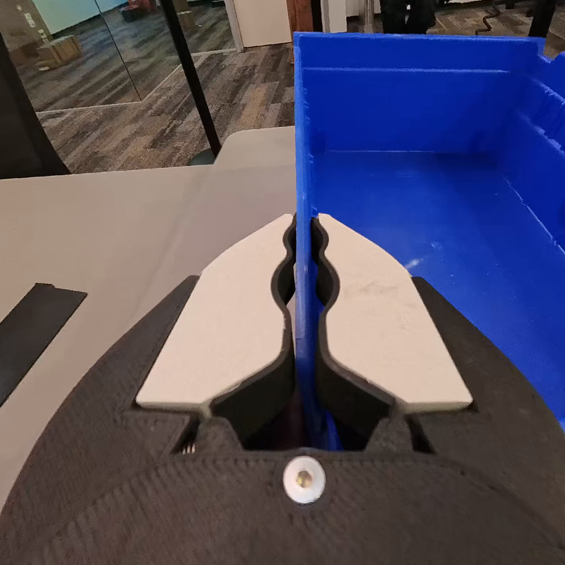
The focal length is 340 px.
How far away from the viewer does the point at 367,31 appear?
127.66 inches

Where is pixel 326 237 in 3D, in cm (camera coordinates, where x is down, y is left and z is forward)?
(-1.6, -1.5, 10.9)

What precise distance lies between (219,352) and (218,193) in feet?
1.12

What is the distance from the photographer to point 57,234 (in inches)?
18.44

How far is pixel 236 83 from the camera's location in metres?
2.75

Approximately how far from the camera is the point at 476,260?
0.23m

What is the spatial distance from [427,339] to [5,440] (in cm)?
34.6

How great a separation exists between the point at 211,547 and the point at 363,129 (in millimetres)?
331

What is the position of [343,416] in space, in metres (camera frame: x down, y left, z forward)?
(0.028, -0.014, 0.075)

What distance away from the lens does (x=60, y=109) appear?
2977mm

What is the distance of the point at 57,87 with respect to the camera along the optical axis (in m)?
3.46

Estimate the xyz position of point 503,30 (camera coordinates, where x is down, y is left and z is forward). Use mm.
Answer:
(-2280, -2002, 2636)

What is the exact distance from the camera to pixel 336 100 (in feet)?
0.94

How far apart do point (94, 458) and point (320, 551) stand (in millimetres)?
38

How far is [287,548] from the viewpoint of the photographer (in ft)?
0.15

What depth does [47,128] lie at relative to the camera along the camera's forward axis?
2682 mm

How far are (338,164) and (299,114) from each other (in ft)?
0.49
